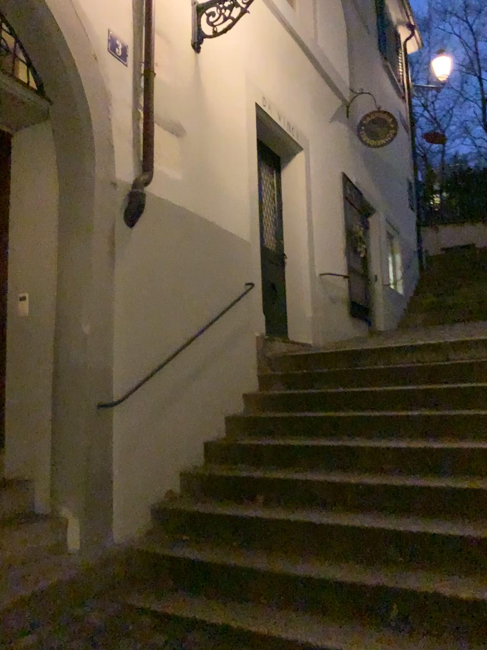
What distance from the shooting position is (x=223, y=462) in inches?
152

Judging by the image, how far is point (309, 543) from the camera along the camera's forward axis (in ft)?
9.43

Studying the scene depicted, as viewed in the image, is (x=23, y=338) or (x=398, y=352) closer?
(x=23, y=338)

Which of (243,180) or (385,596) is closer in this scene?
(385,596)

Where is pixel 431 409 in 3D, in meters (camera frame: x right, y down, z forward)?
(1.32, 0.63, 3.77)

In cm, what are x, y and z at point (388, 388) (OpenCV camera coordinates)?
(113, 55, 418)

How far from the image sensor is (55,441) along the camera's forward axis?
126 inches

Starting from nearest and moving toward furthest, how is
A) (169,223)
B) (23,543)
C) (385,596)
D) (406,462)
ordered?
(385,596), (23,543), (406,462), (169,223)

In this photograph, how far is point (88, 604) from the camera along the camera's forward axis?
272cm

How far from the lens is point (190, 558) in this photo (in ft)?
9.99

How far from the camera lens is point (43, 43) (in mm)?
3174

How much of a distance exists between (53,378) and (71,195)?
115cm

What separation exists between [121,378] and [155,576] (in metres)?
1.16

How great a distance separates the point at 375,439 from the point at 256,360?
158 cm

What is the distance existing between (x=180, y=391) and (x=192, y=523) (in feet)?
2.96

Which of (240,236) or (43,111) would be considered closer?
(43,111)

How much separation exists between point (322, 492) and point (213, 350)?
1.47 meters

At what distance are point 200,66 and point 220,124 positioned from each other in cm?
49

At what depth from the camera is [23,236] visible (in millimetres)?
3559

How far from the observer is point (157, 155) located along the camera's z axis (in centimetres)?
387

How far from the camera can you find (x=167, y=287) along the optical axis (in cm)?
383

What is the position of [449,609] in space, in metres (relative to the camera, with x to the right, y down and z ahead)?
(0.87, 1.22, 2.27)

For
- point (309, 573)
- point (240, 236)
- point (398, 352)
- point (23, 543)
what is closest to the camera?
point (309, 573)
